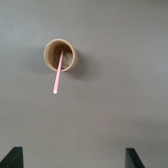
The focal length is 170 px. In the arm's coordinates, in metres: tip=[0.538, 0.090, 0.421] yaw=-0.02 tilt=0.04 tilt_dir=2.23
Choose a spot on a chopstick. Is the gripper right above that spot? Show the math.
Chopstick: at (58, 74)
Where the gripper would land: (86, 95)
Gap right in the image: about -0.067 m
Gap up in the image: about 0.072 m
Image right, in the arm's axes = (cos(yaw), sin(yaw)) = (cos(-0.02), sin(-0.02)) = (1.000, -0.020)
Image up, in the arm's axes = (-sin(yaw), cos(yaw)) = (0.020, 1.000)
Move = gap right * image right + gap up * image up = -0.067 * (1.000, -0.020) + 0.072 * (0.020, 1.000) = (-0.066, 0.073) m
Goal = tip + move = (0.538, 0.090) + (-0.066, 0.073) = (0.472, 0.163) m
Distance to move = sqrt((-0.066)^2 + 0.073^2) = 0.098 m
Lined up (within 0.02 m)? 0.098 >= 0.02, so no
